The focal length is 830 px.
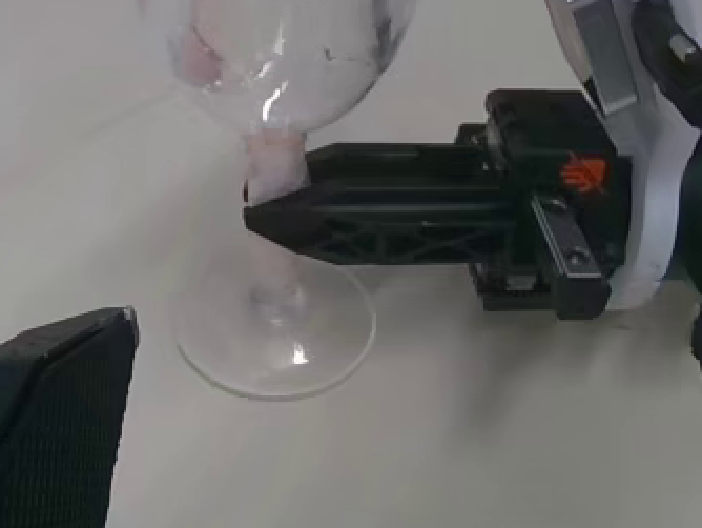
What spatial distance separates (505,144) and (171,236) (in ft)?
0.449

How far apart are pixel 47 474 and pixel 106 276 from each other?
0.697 feet

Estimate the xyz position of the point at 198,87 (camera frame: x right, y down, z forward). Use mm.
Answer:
(-33, -39, 180)

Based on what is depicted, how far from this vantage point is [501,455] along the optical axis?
0.237m

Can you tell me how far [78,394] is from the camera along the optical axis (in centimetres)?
8.3

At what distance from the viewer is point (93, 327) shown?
0.090 m

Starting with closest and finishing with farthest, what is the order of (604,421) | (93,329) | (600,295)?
(93,329) < (600,295) < (604,421)

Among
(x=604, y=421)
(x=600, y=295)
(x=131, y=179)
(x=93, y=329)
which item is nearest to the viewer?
(x=93, y=329)

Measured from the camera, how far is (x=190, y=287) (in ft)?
0.911

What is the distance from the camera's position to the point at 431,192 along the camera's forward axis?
0.215 m

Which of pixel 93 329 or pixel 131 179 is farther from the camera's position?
pixel 131 179

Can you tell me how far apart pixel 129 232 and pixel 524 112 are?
15.1 centimetres

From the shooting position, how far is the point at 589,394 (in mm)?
255

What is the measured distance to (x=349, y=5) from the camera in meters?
0.169

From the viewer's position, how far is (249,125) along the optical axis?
18.8cm

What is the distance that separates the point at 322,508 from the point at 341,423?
0.092 ft

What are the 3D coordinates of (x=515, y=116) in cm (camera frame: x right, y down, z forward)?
(4.3, -3.8, 21.2)

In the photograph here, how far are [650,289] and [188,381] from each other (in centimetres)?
13.5

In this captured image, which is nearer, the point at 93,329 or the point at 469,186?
the point at 93,329

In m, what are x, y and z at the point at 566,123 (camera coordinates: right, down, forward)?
(0.055, -0.036, 0.210)

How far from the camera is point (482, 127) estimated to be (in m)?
0.247

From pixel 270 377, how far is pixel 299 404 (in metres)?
0.013
